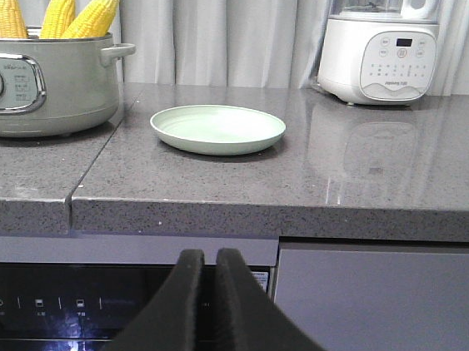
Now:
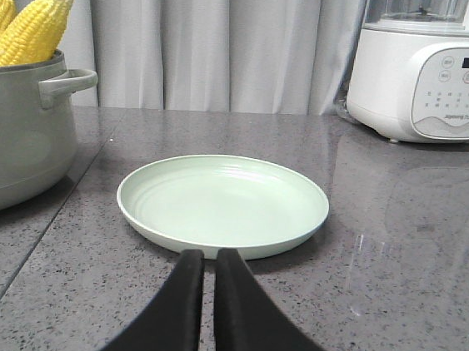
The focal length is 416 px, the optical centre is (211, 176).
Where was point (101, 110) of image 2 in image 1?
[126, 84]
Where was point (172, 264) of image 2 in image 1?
[186, 158]
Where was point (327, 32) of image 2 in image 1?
[303, 22]
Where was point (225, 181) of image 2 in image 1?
[220, 122]
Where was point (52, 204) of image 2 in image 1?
[106, 132]
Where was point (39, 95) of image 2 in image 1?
[100, 57]
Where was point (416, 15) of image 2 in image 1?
[368, 7]
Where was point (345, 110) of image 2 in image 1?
[318, 84]
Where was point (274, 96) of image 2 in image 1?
[262, 73]
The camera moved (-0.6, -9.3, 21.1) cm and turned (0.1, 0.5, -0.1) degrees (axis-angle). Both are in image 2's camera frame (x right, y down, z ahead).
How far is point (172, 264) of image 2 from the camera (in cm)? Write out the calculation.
In image 1: (186, 158)
Lens distortion: small
Corrected for the turn = (186, 158) rotated by (-0.1, -0.5, 0.1) degrees = (182, 159)
Disparity in y = 159 - 264 = -105 px
Pixels from centre = 159 - 176 = -17 px
Depth = (focal length * move down - pixels from centre * move ahead) / disparity = (416 * (-9.3) - (-17) * 21.1) / (-105) = (-3868.8 - (-358.7)) / (-105) = -3510.1 / (-105) = 33.4 cm
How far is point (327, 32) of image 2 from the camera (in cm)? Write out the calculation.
In image 1: (303, 22)
Lens distortion: small
Corrected for the turn = (303, 22) rotated by (-0.1, -0.5, 0.1) degrees = (299, 23)
Disparity in x = 299 - 327 = -28 px
Pixels from centre = 299 - 211 = 88 px
Depth = (focal length * move right - pixels from centre * move ahead) / disparity = (416 * (-0.6) - 88 * 21.1) / (-28) = (-249.6 - 1856.8) / (-28) = -2106.4 / (-28) = 75.2 cm
